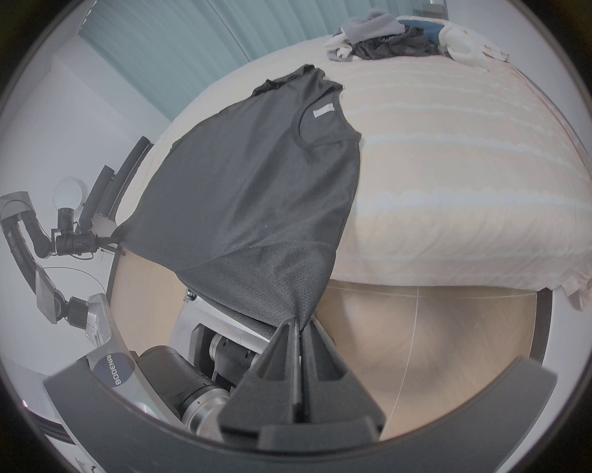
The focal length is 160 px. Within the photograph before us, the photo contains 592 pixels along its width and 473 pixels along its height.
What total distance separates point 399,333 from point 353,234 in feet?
1.501

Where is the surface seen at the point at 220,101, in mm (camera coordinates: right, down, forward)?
(-291, -525, 470)

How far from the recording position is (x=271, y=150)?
7.81 inches

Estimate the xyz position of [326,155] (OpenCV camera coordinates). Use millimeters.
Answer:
(34, -89, 164)

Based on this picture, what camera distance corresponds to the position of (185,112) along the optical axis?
2.600ft

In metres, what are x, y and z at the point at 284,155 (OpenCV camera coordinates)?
(-0.014, -0.104, 0.194)

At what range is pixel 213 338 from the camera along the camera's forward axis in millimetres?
351

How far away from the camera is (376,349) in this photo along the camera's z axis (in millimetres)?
394

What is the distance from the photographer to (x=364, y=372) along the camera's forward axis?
0.377m

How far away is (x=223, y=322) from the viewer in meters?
0.329

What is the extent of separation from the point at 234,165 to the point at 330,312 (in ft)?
1.634

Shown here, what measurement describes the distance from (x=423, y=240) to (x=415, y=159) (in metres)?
0.081

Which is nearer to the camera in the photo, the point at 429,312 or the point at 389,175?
the point at 389,175

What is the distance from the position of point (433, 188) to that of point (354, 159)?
0.083 meters

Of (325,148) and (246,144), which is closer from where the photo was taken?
(325,148)

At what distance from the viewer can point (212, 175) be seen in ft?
0.833

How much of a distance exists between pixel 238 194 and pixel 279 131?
0.376 feet

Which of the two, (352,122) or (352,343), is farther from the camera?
(352,343)

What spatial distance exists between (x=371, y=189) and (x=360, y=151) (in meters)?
0.051

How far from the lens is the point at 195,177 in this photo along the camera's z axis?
10.99 inches

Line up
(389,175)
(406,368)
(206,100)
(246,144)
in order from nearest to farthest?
1. (389,175)
2. (246,144)
3. (406,368)
4. (206,100)

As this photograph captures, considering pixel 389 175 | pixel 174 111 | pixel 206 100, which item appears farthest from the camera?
pixel 174 111

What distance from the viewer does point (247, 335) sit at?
298mm
